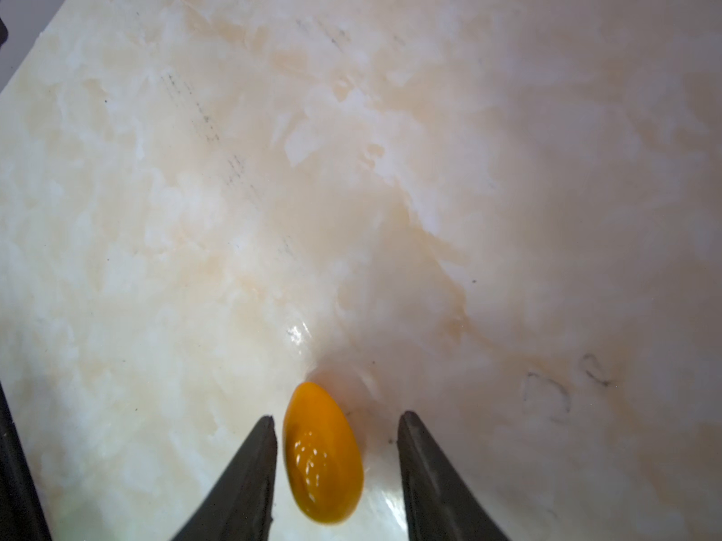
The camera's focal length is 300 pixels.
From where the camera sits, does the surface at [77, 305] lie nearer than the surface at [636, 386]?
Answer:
no
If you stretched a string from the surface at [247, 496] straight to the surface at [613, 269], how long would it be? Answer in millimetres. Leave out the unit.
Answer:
113
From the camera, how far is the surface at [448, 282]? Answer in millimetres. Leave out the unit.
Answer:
105
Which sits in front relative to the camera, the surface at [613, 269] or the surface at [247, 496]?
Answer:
surface at [247, 496]
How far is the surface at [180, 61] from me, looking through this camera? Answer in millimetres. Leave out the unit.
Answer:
135
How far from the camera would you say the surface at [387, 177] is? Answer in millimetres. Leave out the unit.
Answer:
111
